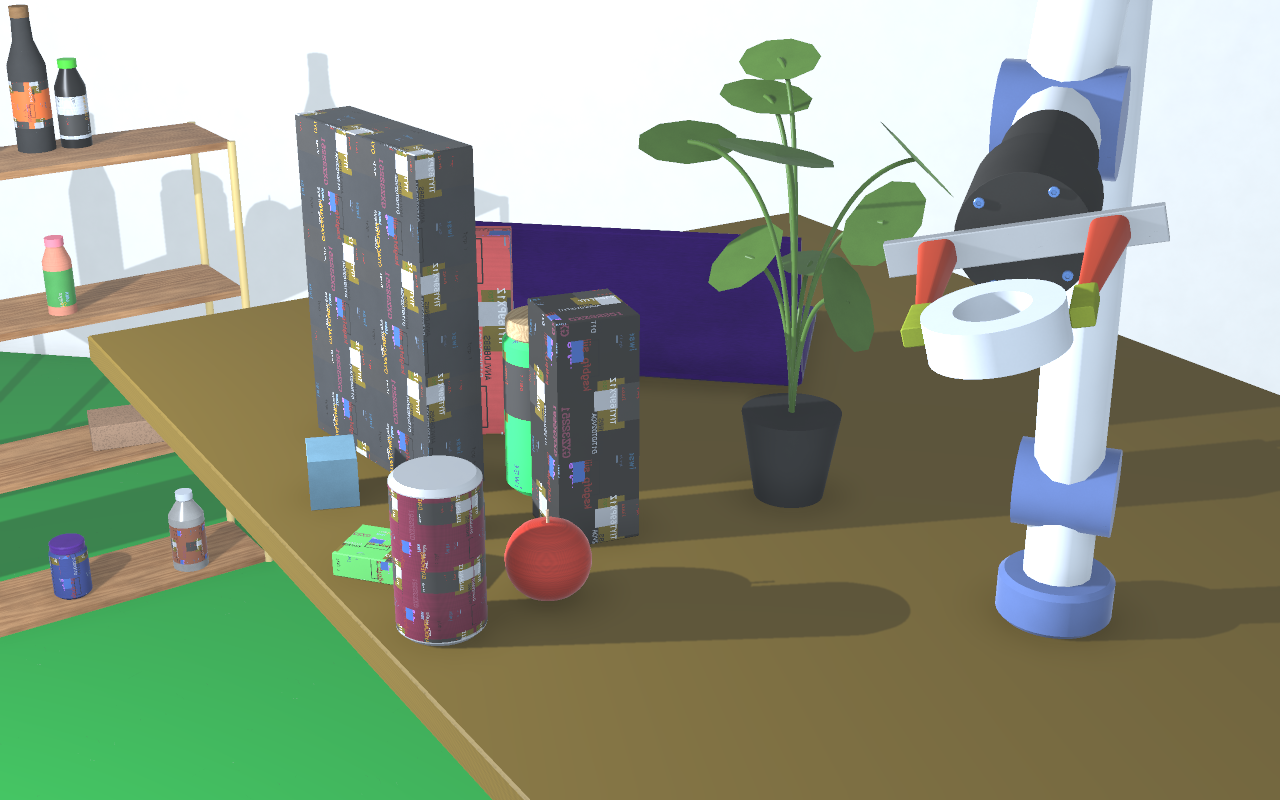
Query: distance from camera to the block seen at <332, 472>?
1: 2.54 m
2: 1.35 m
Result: 2: 1.35 m
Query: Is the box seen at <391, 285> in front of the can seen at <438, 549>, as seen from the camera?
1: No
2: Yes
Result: 1: No
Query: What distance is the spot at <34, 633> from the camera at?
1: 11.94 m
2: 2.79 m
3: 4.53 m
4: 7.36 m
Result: 2: 2.79 m
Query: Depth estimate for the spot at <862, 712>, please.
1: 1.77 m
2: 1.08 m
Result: 2: 1.08 m
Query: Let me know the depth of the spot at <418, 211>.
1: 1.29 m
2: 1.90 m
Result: 1: 1.29 m
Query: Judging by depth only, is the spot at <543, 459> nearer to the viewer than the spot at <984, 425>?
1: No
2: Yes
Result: 2: Yes
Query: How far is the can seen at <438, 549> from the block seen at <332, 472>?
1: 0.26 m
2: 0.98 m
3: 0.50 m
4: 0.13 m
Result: 1: 0.26 m
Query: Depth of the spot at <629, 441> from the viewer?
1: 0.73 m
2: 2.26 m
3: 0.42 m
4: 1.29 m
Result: 4: 1.29 m
